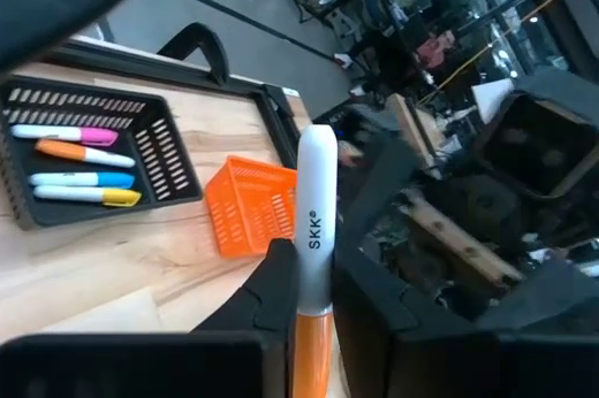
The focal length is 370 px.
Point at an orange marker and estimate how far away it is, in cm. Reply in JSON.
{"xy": [69, 151], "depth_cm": 31.3}
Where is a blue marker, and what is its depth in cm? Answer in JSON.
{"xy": [113, 180], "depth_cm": 33.5}
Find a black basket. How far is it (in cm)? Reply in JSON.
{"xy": [31, 100], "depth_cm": 28.1}
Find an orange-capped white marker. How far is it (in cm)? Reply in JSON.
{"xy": [313, 215], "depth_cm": 9.8}
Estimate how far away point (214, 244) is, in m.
0.421
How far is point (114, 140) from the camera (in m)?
0.367
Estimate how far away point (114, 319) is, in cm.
29.9
